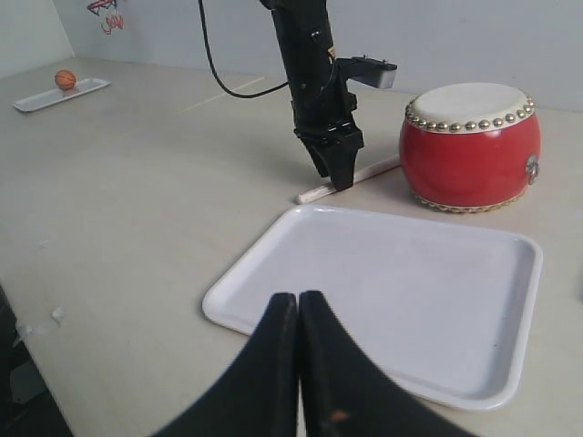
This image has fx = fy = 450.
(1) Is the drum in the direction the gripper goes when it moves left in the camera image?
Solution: no
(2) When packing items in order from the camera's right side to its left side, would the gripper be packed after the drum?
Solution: yes
